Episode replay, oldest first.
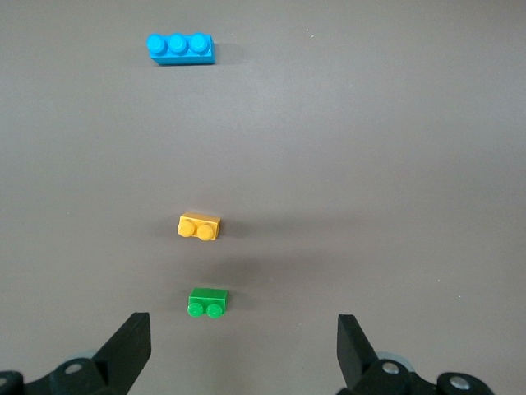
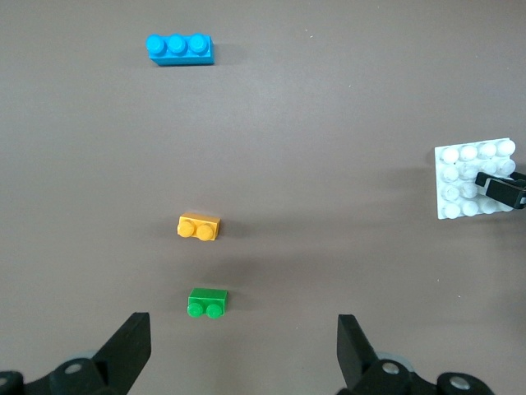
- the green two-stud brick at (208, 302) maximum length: 6.7 centimetres
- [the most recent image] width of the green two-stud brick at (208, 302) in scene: 4.7 centimetres
